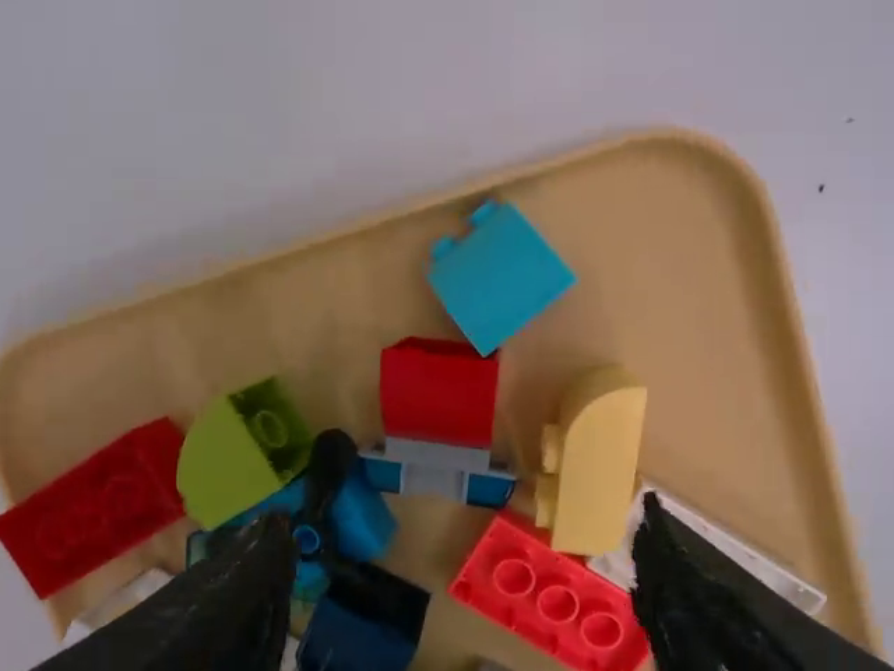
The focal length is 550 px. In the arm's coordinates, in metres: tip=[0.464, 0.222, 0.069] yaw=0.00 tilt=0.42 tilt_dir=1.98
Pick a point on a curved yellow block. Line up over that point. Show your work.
Curved yellow block: pixel (601, 462)
Where the gripper would land: (506, 425)
Gap right in the picture ≈ 0.028 m
Gap up in the picture ≈ -0.002 m
Picture right, in the arm's axes = (cos(yaw), sin(yaw)) = (cos(0.00), sin(0.00)) = (1.000, 0.000)
Picture up, in the arm's axes = (-sin(yaw), cos(yaw)) = (0.000, 1.000)
Move = gap right × picture right + gap up × picture up = 0.028 × (1.000, 0.000) + (-0.002) × (0.000, 1.000) = (0.028, -0.002) m
Target = tip + move = (0.464, 0.222) + (0.028, -0.002) = (0.492, 0.220) m
Distance to move = √(0.028² + (-0.002)²) = 0.028 m
Lined up already (within 0.02 m)? 0.028 ≥ 0.02, so no
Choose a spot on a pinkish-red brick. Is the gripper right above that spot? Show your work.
Pinkish-red brick: pixel (552, 594)
Where the gripper would land: (506, 425)
Gap right in the picture ≈ 0.016 m
Gap up in the picture ≈ -0.053 m
Picture right, in the arm's axes = (cos(yaw), sin(yaw)) = (cos(0.00), sin(0.00)) = (1.000, 0.000)
Picture up, in the arm's axes = (-sin(yaw), cos(yaw)) = (0.000, 1.000)
Move = gap right × picture right + gap up × picture up = 0.016 × (1.000, 0.000) + (-0.053) × (0.000, 1.000) = (0.016, -0.053) m
Target = tip + move = (0.464, 0.222) + (0.016, -0.053) = (0.480, 0.169) m
Distance to move = √(0.016² + (-0.053)²) = 0.055 m
Lined up (within 0.02 m)? 0.055 ≥ 0.02, so no
